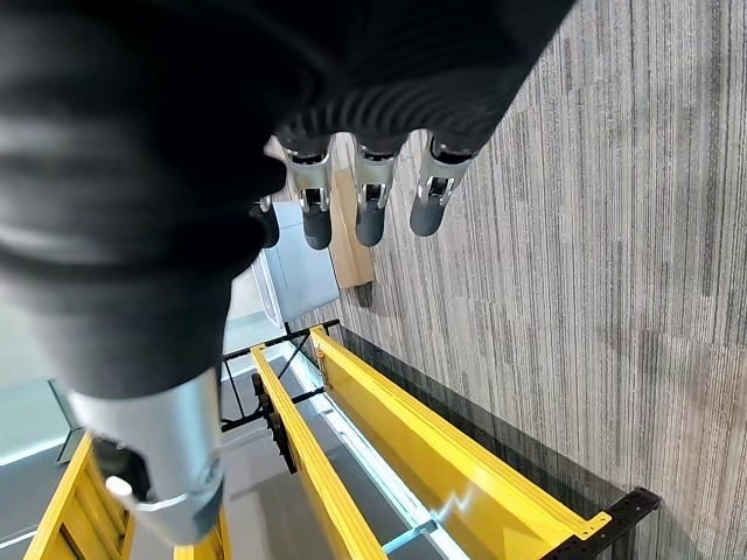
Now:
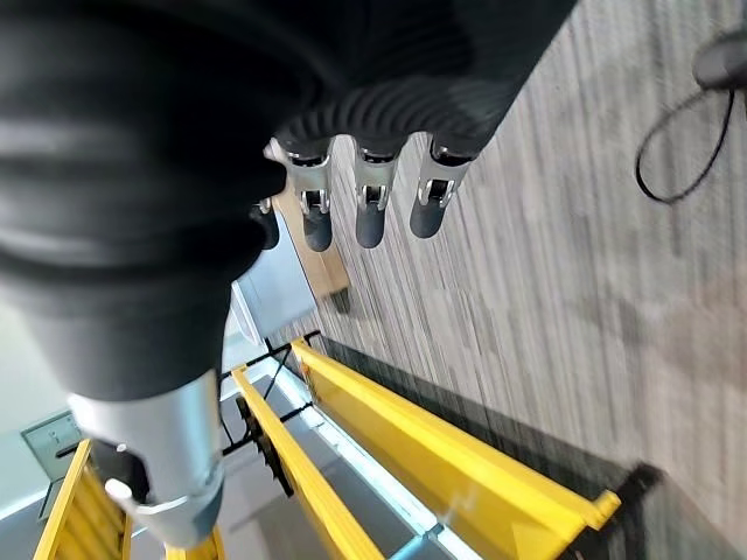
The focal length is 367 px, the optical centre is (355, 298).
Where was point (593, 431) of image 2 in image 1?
[597, 451]
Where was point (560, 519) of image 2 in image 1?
[551, 530]
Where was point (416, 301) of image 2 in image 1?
[438, 304]
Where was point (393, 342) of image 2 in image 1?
[410, 341]
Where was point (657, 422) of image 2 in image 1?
[662, 452]
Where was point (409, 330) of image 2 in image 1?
[427, 331]
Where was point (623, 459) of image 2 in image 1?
[623, 482]
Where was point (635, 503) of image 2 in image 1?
[627, 524]
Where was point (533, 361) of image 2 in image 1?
[548, 377]
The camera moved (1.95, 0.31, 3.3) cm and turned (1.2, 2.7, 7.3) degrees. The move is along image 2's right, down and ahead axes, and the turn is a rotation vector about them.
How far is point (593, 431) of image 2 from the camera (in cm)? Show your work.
In image 1: (597, 451)
Lens distortion: small
Without the rotation = (597, 451) rotated by (-1.2, -2.7, -7.3) degrees = (592, 425)
Disparity in y = 425 - 431 = -6 px, too small to triangulate
Estimated depth ~ 74.3 cm
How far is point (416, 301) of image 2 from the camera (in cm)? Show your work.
In image 1: (438, 304)
Lens distortion: small
Without the rotation = (438, 304) rotated by (-1.2, -2.7, -7.3) degrees = (421, 302)
Disparity in x = 421 - 416 = 5 px, too small to triangulate
Estimated depth ~ 107.5 cm
